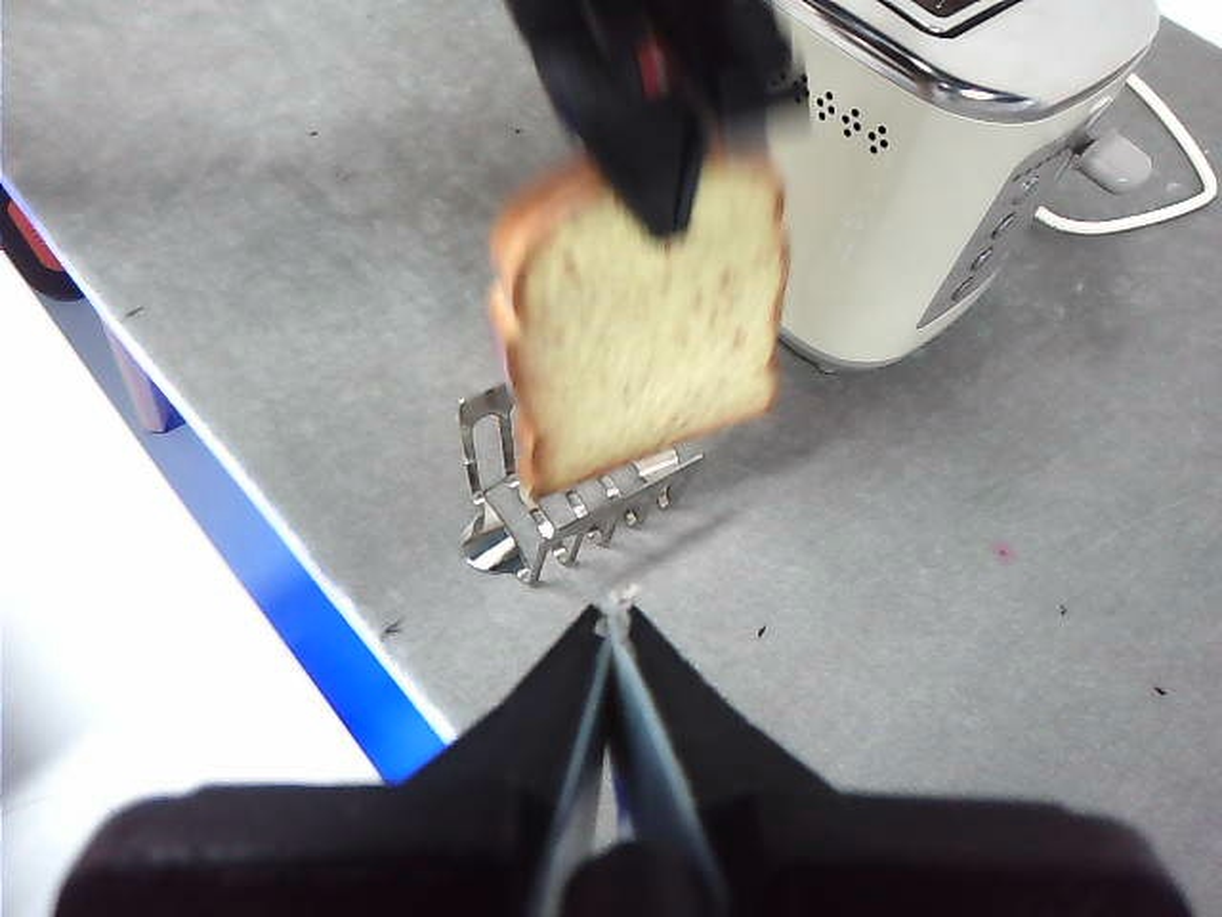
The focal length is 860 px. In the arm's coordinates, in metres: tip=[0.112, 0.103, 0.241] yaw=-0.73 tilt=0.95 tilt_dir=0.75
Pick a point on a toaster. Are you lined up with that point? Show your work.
Toaster: at (951, 109)
Spot straight below the gripper: (535, 852)
Offset right in the image ~ 0.129 m
Offset up in the image ~ 0.234 m
Image right, in the arm's axes = (cos(yaw), sin(yaw)) = (cos(-0.73), sin(-0.73)) = (0.745, -0.667)
Image up, in the arm's axes = (-sin(yaw), cos(yaw)) = (0.667, 0.745)
Move = offset right * image right + offset up * image up = 0.129 * (0.745, -0.667) + 0.234 * (0.667, 0.745) = (0.252, 0.088) m
Goal = tip + move = (0.112, 0.103) + (0.252, 0.088) = (0.364, 0.191) m
Length of the move = sqrt(0.252**2 + 0.088**2) = 0.267 m
Lined up (within 0.02 m)? 0.267 >= 0.02, so no
